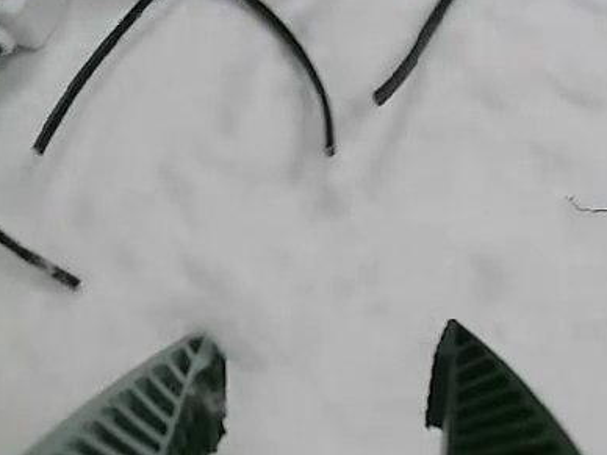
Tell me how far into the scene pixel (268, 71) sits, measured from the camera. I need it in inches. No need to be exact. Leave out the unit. 9
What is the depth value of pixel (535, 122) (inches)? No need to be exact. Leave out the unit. 9
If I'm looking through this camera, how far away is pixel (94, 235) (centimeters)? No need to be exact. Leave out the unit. 23
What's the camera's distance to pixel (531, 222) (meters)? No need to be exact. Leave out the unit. 0.22
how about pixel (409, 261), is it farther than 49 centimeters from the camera Nope
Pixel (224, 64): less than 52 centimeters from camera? Yep
